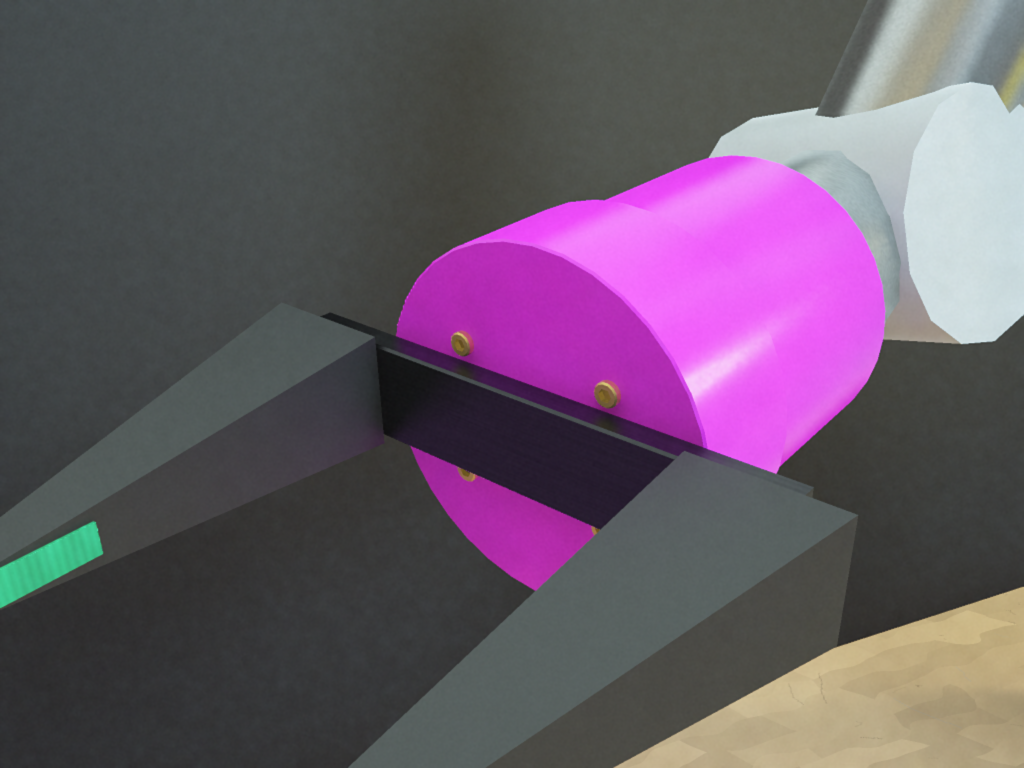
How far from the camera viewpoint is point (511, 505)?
21.0 cm

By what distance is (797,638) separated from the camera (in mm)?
153

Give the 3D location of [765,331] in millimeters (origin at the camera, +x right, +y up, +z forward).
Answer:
(46, 10, 188)

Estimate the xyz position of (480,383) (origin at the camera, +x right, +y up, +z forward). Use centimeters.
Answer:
(-0.6, 0.0, 19.4)

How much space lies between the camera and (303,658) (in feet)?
1.510

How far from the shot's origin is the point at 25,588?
0.162 meters

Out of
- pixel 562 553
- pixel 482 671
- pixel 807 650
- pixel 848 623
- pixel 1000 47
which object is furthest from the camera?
pixel 848 623

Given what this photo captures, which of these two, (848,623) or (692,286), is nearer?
(692,286)

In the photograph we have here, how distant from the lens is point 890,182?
25.7 centimetres

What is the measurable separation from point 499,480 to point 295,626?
28.7cm

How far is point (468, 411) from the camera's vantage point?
0.650 ft

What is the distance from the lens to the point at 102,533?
0.171 metres

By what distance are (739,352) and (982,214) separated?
0.129 metres

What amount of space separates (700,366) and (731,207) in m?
0.051

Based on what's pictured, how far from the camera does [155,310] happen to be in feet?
1.352

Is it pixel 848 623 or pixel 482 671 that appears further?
pixel 848 623

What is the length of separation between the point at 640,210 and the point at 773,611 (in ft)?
0.272

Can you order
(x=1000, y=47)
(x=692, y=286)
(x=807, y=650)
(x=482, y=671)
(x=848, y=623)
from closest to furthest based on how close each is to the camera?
(x=482, y=671)
(x=807, y=650)
(x=692, y=286)
(x=1000, y=47)
(x=848, y=623)

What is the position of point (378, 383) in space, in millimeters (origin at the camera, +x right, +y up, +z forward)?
(-27, 0, 213)

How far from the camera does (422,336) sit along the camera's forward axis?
208 millimetres

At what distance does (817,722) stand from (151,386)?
28.1 cm

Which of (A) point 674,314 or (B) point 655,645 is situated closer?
(B) point 655,645

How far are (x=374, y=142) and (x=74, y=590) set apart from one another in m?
0.223
